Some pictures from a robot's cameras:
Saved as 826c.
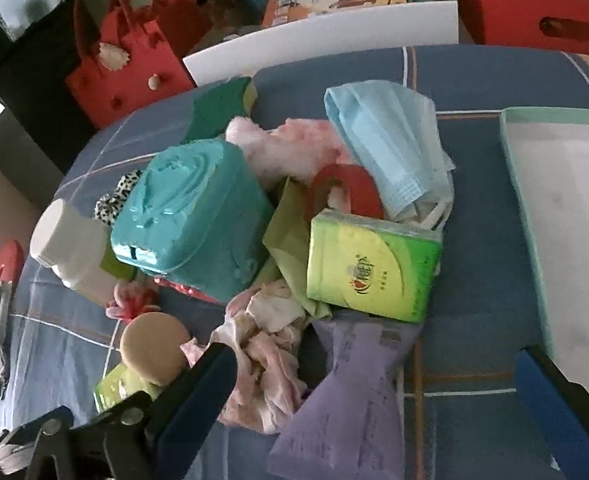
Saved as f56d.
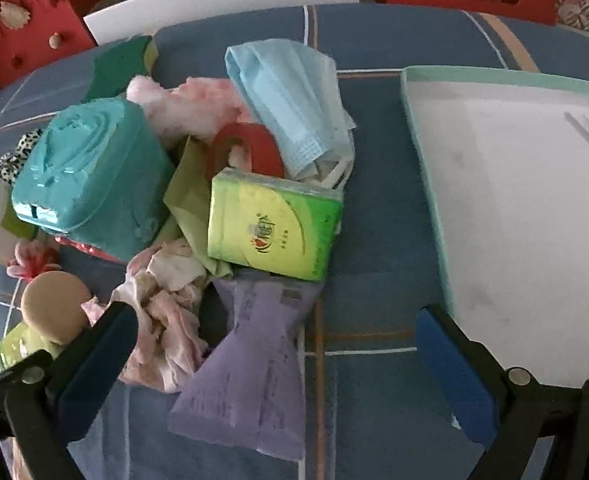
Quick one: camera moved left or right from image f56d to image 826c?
left

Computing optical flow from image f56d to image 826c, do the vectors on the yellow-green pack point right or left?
right

